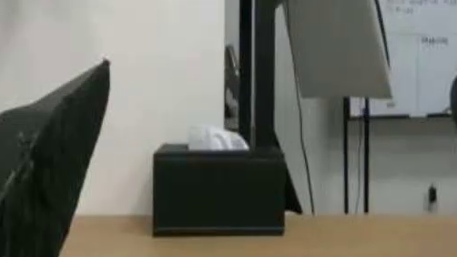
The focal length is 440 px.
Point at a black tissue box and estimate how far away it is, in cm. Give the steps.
Location: (209, 191)
Edge pixels: (153, 190), (284, 190)
Span in pixels = 284 - 153 = 131 px
Actual span ~ 19.6 cm
Distance = focal length * actual span / span in pixels = 440 * 19.6 / 131 = 65.8 cm
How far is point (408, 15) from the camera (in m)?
2.787
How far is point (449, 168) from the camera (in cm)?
304.0
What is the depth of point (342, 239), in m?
0.649
